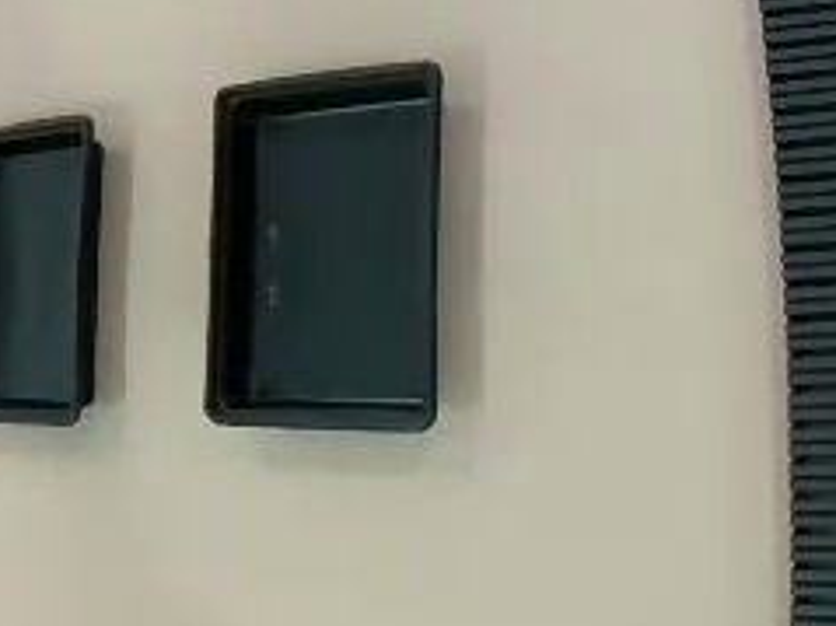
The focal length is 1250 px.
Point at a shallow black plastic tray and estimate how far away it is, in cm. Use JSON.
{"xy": [330, 162], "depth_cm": 67.7}
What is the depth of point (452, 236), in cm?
64.3
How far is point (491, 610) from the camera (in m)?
0.639
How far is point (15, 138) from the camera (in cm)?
76.8
